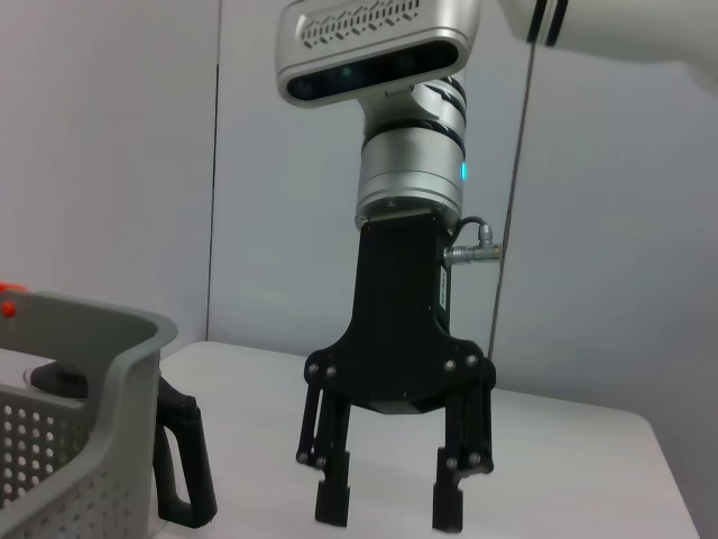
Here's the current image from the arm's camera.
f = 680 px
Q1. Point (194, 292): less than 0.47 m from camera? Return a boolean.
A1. False

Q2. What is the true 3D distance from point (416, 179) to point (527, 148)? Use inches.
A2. The distance is about 20.1 in.

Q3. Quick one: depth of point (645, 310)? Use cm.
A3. About 81.7 cm from the camera.

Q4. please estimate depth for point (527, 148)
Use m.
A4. About 0.816 m from the camera.

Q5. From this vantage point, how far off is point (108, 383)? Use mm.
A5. Approximately 294 mm.

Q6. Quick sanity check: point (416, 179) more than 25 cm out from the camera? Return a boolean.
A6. True

